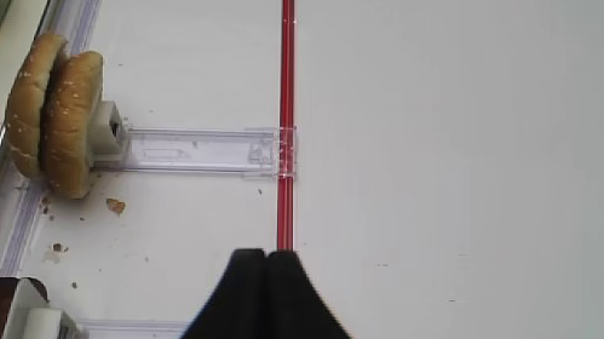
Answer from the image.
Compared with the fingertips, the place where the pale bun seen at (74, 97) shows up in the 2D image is higher.
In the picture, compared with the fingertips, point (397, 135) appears higher.
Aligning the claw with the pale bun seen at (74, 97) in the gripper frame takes 105 mm left and 35 mm down.
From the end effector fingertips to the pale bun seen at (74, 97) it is 237 mm.
